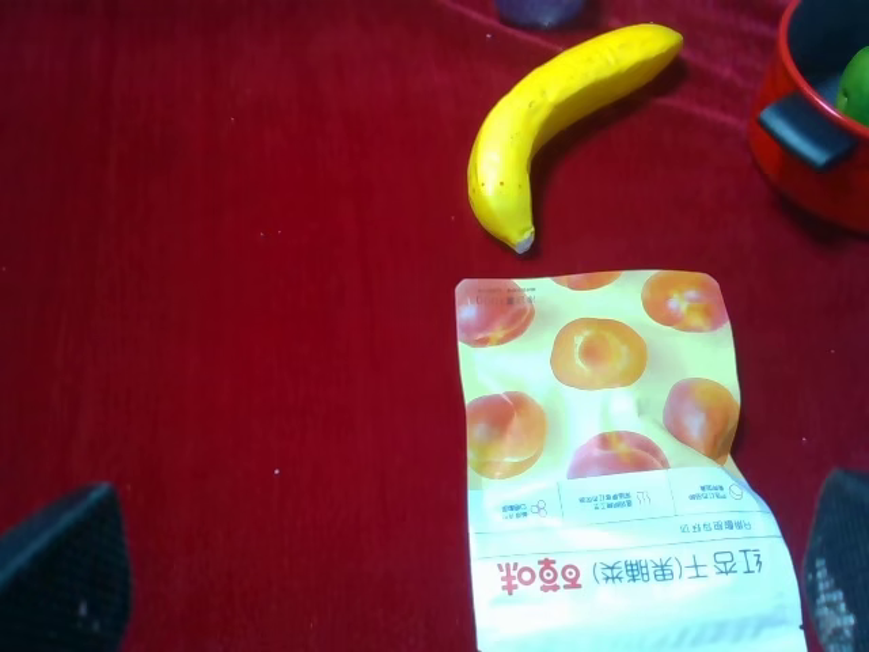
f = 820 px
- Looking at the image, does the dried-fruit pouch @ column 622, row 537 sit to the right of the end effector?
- Yes.
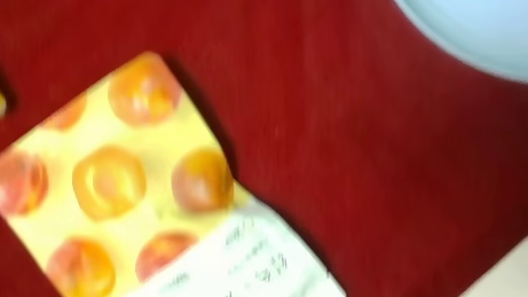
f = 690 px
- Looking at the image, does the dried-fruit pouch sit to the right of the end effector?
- No.
